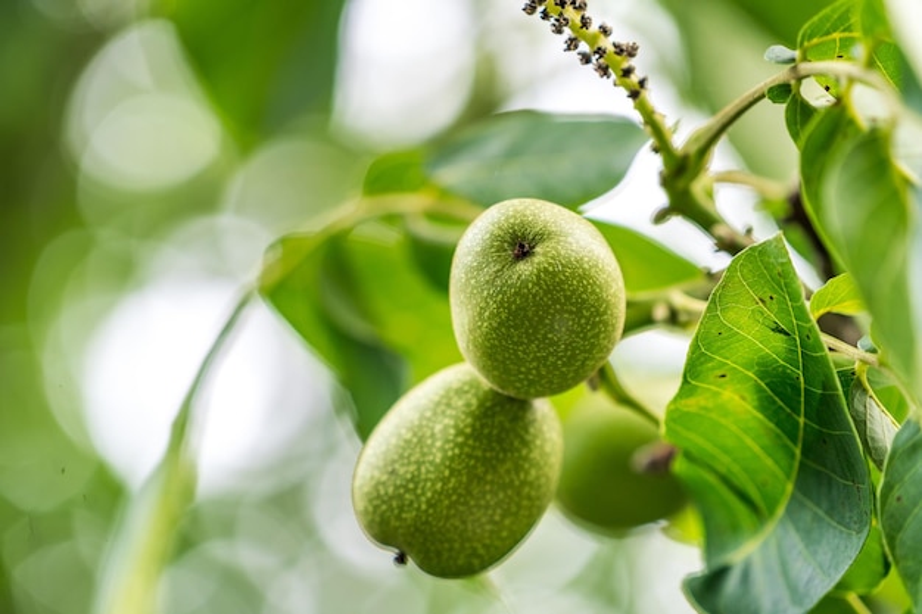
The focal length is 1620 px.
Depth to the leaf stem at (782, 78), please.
Approximately 32.8cm.
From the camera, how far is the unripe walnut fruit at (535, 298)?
Approximately 33.6cm.
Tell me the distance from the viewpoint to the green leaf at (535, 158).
Approximately 41.3cm.
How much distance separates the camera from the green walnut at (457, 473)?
Approximately 36.4cm.
